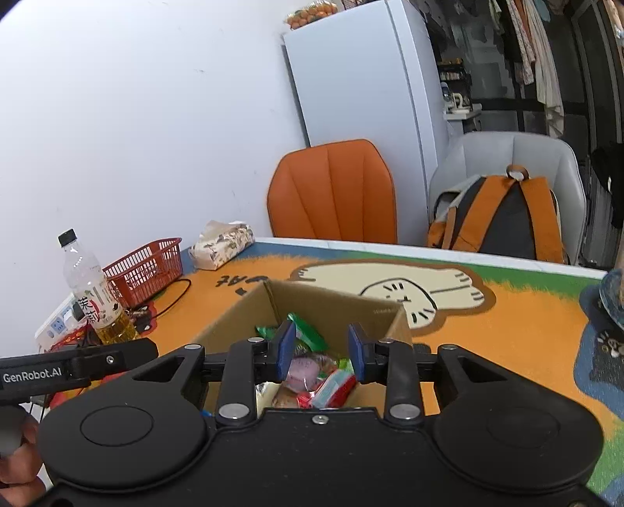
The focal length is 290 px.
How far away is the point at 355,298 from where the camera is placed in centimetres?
24.7

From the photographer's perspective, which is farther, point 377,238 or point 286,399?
point 377,238

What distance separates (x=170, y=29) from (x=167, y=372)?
1065mm

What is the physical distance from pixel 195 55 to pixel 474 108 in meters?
2.630

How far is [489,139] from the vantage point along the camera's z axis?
705 mm

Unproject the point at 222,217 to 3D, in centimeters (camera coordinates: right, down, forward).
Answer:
(-33.0, -13.6, 94.9)

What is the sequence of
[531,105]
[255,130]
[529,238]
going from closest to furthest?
[529,238] < [255,130] < [531,105]

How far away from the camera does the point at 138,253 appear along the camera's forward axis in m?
0.657

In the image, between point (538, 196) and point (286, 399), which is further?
point (538, 196)

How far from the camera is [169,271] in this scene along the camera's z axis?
1.983ft

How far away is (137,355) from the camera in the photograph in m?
0.136

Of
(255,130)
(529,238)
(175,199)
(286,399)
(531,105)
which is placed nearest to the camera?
(286,399)

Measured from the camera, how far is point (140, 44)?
579mm

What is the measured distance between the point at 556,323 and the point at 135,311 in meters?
0.716

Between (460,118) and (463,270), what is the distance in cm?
149.9

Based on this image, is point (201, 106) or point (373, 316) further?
point (201, 106)

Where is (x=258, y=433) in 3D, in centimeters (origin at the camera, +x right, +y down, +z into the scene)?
(-1.2, 3.6, 5.0)

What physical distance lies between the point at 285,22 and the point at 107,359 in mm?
1436

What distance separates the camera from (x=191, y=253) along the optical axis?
2.059 ft

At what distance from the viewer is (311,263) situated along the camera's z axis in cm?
54.7

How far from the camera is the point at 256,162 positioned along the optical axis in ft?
3.380

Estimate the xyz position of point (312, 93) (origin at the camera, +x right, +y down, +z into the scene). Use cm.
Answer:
(-3.1, -67.1, 106.4)

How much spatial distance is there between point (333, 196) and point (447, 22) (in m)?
2.642
